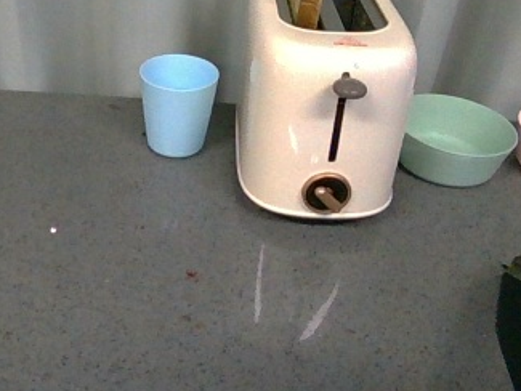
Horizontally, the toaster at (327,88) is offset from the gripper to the right.
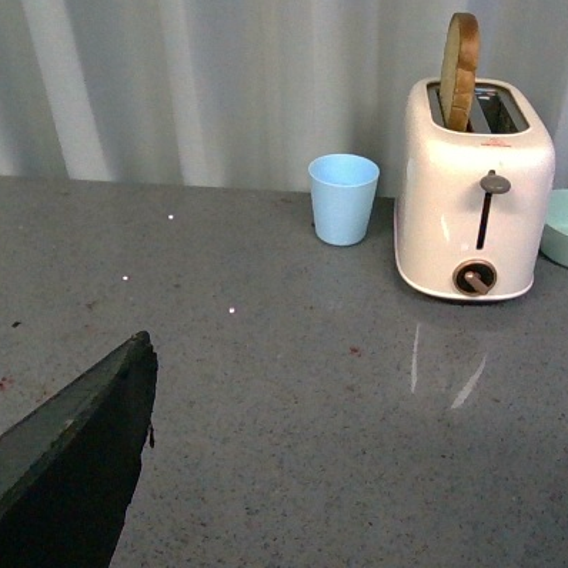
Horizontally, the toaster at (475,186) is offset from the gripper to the right.
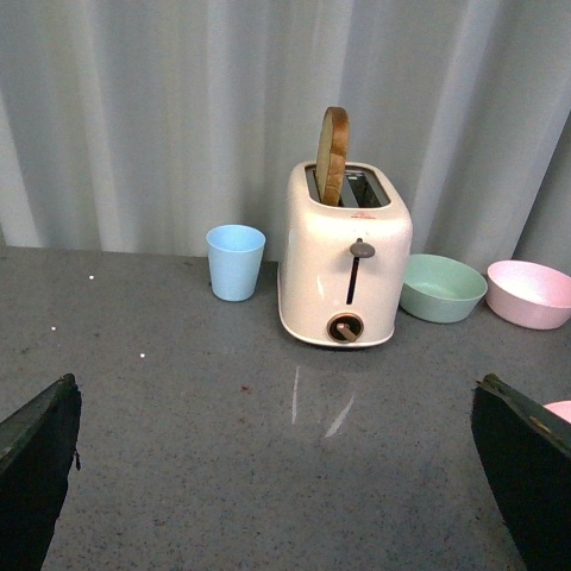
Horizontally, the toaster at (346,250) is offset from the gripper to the right.
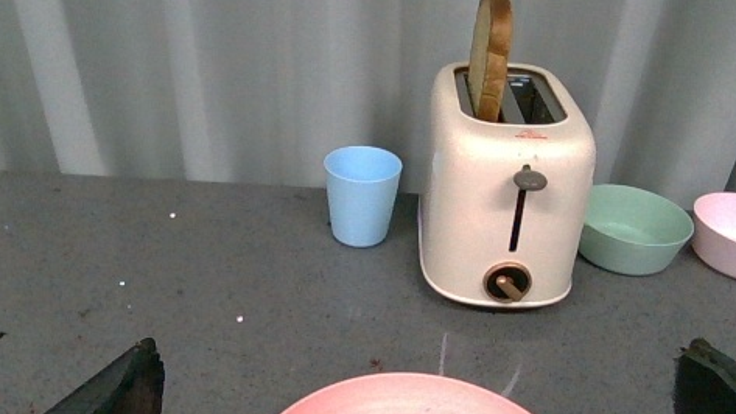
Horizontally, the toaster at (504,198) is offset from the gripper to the right.
